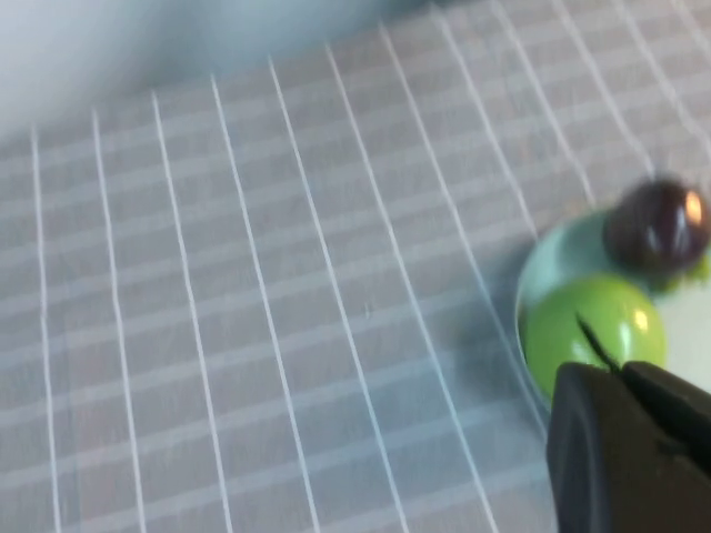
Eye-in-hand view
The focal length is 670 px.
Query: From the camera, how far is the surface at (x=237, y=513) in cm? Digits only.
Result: 41.6
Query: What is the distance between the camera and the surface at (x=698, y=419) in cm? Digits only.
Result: 9.3
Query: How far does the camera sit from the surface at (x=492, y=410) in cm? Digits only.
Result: 43.4
